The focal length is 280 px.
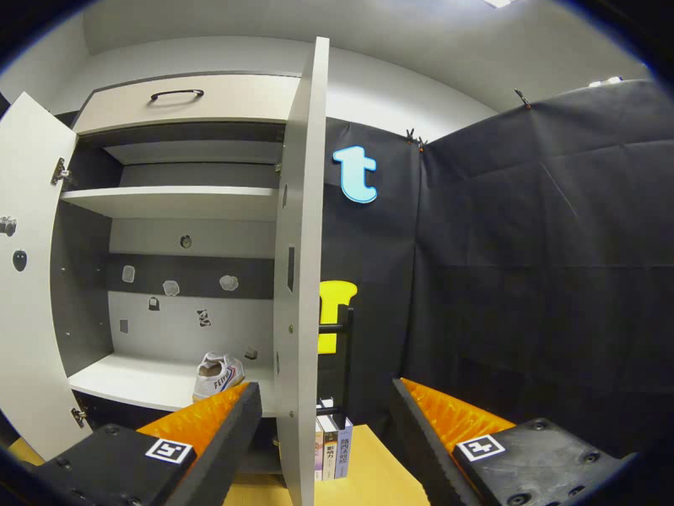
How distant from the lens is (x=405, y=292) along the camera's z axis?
1212 millimetres

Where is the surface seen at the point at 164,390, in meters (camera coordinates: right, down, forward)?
(-0.358, 0.325, 0.413)

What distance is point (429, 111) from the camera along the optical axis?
1.439 m

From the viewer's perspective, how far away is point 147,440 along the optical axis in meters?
0.055

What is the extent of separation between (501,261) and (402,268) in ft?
1.563

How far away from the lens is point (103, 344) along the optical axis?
0.491 metres

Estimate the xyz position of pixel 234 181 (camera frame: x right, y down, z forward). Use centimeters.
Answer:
(-27.9, -22.7, 68.6)

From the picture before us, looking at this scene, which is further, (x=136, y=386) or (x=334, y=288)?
(x=334, y=288)

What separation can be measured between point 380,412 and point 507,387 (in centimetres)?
70.1

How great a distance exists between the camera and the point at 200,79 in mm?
407

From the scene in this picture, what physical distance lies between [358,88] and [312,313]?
155.5cm

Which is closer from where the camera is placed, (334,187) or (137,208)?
(137,208)

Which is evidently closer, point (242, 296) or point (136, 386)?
point (136, 386)

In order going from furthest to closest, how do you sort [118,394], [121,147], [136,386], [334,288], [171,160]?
[334,288] → [171,160] → [121,147] → [136,386] → [118,394]

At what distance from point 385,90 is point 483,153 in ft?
2.639

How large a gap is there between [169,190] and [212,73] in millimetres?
316

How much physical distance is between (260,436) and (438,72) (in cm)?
241.5

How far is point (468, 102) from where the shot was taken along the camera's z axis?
1.639 m

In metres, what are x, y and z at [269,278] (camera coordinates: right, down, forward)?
(-0.182, 0.077, 0.710)

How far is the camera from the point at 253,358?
67.2 cm

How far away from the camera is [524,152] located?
76.0cm

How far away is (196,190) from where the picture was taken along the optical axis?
1.384 feet

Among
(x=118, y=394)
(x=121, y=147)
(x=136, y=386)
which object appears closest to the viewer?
(x=118, y=394)
